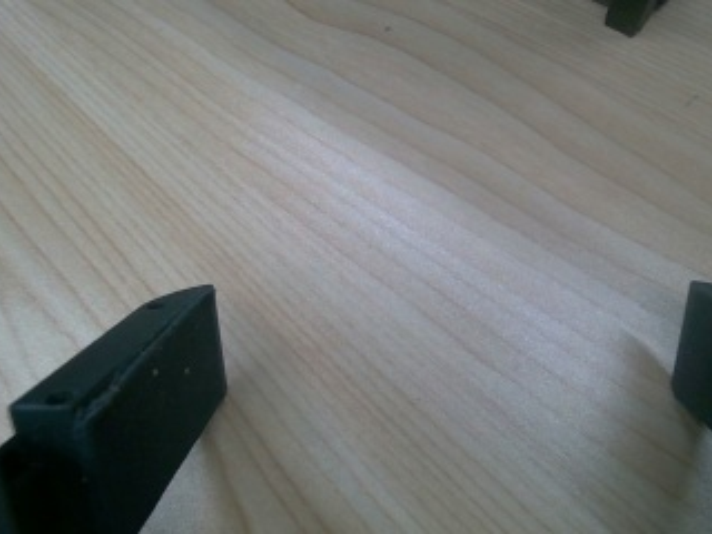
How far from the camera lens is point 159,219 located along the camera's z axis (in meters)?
0.133

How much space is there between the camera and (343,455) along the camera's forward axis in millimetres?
101

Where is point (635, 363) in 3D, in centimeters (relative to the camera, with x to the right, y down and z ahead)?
(6.3, 2.2, 10.3)

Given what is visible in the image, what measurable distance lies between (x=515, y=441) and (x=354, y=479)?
3.4 cm

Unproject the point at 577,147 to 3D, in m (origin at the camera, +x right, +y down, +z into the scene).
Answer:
(0.064, -0.034, 0.134)

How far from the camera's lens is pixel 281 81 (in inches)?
6.11

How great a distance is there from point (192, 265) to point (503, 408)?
8.2cm

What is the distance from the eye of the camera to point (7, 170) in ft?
0.478

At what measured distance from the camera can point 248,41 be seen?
0.166m

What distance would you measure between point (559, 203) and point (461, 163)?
29mm

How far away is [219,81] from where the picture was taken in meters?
0.158

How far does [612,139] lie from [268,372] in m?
0.115

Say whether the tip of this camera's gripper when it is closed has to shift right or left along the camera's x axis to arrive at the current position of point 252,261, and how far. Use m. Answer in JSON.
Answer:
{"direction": "left", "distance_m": 0.045}

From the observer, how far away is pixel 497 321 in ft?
0.365

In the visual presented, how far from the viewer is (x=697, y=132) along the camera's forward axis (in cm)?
13.3

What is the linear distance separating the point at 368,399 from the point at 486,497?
0.031 meters

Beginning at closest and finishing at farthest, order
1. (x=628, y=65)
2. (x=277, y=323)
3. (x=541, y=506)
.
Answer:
(x=541, y=506), (x=277, y=323), (x=628, y=65)

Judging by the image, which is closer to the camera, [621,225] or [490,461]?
[490,461]

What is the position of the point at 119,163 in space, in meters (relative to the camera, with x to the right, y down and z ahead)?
(-0.067, -0.029, 0.144)

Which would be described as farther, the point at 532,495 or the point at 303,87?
the point at 303,87

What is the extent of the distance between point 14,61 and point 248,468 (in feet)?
0.512

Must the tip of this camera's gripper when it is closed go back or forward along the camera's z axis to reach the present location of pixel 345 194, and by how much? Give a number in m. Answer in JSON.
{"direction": "forward", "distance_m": 0.021}

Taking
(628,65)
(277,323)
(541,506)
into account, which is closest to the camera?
(541,506)

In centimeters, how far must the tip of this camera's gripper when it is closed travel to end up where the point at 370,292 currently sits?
1.7

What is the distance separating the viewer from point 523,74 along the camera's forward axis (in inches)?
5.87

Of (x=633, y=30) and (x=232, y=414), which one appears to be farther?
(x=633, y=30)

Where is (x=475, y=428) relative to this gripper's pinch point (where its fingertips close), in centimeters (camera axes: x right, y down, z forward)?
(0.6, 2.8, -1.1)
